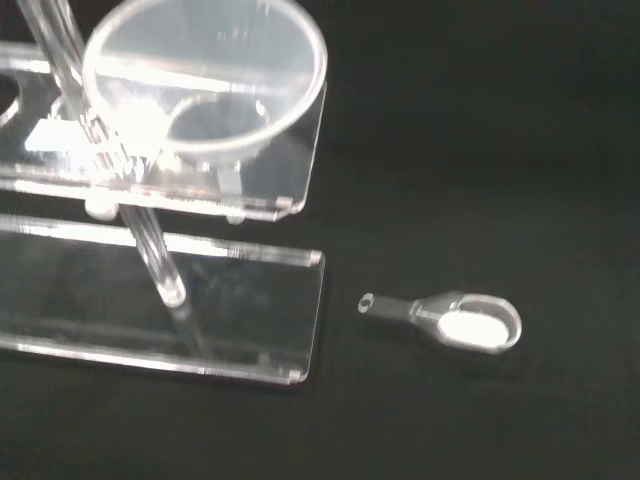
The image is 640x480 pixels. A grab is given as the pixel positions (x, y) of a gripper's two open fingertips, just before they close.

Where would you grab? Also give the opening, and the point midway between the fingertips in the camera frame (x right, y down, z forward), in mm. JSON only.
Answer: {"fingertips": [[461, 359], [463, 290]], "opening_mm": 51, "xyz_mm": [94, 56, 412]}

